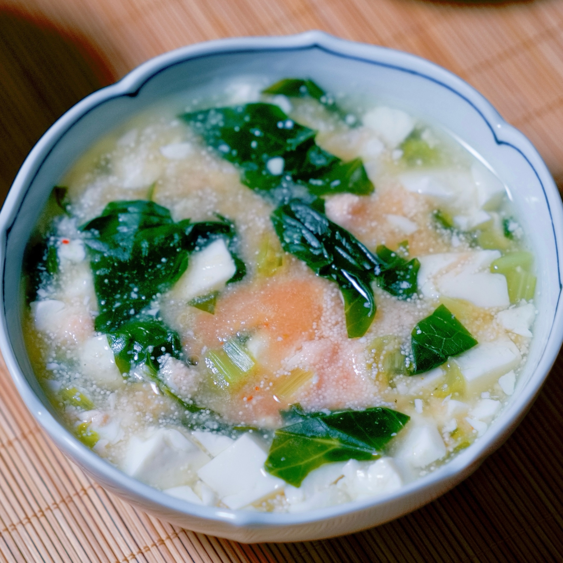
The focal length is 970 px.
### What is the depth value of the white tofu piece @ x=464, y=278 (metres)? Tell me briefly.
About 0.273 meters.

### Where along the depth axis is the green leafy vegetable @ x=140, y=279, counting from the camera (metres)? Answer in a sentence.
I'd say 0.274 meters.

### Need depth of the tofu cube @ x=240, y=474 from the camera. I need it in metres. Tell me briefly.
Close to 0.249 meters.

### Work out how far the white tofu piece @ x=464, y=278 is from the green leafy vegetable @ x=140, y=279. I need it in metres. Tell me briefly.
Estimated: 0.091 meters.

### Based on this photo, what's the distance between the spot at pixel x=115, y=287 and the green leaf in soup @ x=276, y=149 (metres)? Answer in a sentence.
It's about 0.064 meters.

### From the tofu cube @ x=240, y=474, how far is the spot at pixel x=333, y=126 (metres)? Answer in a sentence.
It comes to 0.111 meters.

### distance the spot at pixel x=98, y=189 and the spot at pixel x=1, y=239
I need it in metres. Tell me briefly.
About 0.039 meters, straight-line.

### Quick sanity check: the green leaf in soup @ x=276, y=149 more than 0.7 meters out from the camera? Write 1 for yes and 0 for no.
0

